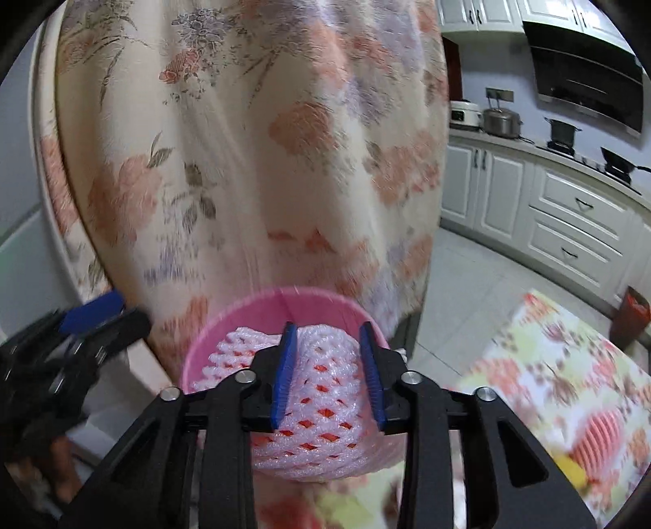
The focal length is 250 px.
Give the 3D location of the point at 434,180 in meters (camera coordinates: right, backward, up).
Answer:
(0.230, -0.477, 0.189)

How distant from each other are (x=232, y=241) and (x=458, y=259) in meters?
1.54

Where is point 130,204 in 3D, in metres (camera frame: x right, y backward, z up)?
(-0.196, -0.189, 0.065)

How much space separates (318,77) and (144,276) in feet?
0.98

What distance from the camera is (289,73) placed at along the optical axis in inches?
8.76

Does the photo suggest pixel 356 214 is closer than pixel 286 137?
No

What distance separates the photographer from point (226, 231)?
30.4 cm

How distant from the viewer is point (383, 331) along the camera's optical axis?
517 mm

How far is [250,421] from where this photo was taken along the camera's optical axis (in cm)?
6.4

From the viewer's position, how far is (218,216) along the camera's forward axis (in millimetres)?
289

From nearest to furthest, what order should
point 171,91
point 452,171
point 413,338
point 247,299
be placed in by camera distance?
point 171,91 → point 247,299 → point 413,338 → point 452,171

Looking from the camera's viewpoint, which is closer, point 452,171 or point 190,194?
point 190,194

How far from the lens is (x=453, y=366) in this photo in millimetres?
901

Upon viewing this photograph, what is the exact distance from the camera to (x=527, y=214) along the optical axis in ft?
3.83

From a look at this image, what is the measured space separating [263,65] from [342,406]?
0.33 metres

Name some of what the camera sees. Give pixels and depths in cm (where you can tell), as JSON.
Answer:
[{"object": "pink foam fruit net", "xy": [326, 407]}, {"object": "small red bin", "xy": [632, 313]}, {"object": "floral cloth", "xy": [549, 366]}, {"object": "floral curtain", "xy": [244, 162], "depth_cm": 27.7}]

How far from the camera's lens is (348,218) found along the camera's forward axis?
0.34m

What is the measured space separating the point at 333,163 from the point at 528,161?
4.851 feet
